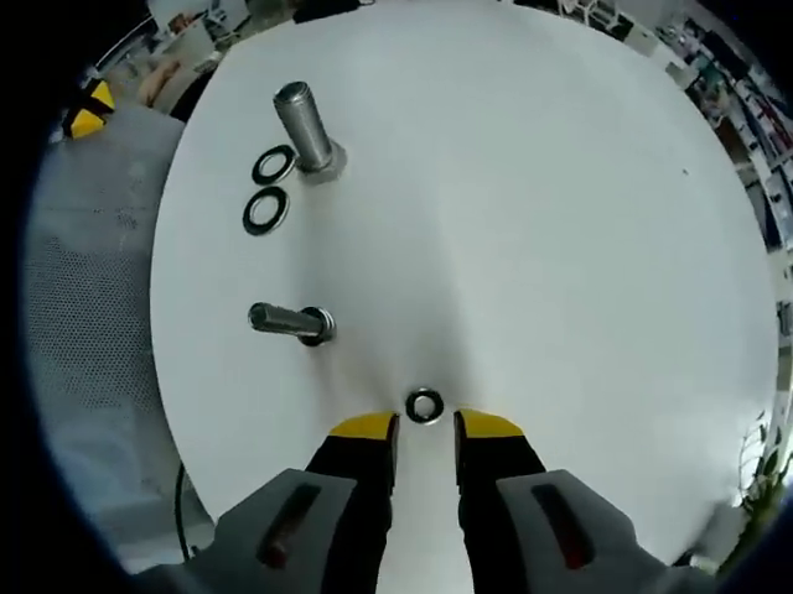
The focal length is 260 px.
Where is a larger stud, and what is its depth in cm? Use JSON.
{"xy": [301, 124], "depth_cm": 10.1}
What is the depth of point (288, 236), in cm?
14.2
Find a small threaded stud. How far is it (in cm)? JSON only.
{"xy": [291, 321], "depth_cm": 8.7}
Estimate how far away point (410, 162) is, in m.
0.15
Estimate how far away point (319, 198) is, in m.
0.15
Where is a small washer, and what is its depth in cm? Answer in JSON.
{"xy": [423, 405], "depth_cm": 12.7}
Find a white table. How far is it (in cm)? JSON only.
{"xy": [556, 223], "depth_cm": 14.6}
